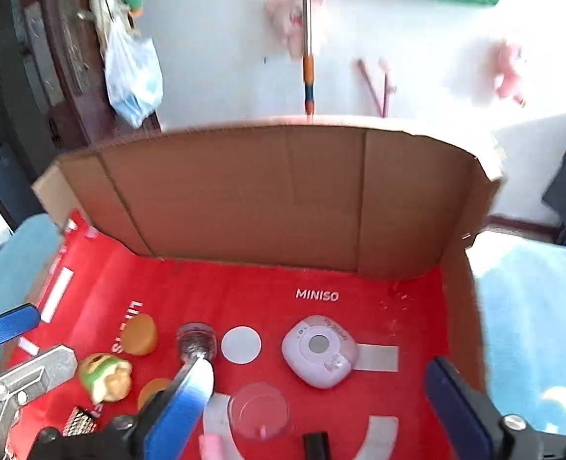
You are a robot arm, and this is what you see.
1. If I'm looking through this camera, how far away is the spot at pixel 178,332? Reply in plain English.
The range from the camera to the spot at pixel 178,332 is 202 millimeters.
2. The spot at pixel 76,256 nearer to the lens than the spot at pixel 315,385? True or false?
False
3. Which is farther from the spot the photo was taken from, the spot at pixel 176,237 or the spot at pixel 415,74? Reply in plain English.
Between the spot at pixel 176,237 and the spot at pixel 415,74, the greater distance from the camera belongs to the spot at pixel 415,74.
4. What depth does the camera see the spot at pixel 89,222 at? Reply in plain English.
Seen from the camera, the spot at pixel 89,222 lies at a depth of 281 millimeters.
